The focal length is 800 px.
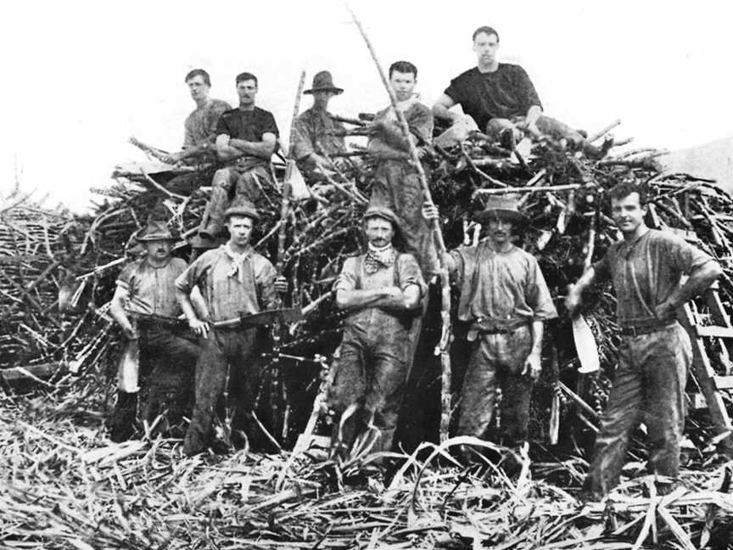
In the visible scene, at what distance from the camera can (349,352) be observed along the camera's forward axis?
579 cm

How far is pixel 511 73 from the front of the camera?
7.69 m

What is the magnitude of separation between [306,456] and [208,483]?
0.71 m

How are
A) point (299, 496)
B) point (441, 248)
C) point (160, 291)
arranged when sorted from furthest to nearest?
point (160, 291) → point (441, 248) → point (299, 496)

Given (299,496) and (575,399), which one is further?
(575,399)

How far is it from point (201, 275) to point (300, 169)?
181cm

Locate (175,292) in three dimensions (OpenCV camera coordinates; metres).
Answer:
(-1.68, 0.15, 7.03)

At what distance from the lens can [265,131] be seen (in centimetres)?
759

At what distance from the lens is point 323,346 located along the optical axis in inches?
274

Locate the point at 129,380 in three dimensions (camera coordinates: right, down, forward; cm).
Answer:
(-205, 91, 690)

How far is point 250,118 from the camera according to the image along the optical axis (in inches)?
298

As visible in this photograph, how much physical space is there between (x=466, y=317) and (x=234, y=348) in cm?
187

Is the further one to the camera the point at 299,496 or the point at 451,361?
the point at 451,361

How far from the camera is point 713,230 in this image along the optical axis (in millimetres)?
6941

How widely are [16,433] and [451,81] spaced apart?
5112 mm

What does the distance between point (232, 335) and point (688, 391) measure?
3661 millimetres

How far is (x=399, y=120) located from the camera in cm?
570

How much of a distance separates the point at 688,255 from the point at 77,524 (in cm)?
391

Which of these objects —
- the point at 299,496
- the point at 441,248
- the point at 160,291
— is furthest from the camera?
the point at 160,291

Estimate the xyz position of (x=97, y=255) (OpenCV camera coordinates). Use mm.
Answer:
(-2767, -196, 8219)

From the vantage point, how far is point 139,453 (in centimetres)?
643

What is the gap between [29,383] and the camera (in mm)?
8914

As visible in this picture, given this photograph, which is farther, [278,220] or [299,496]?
[278,220]
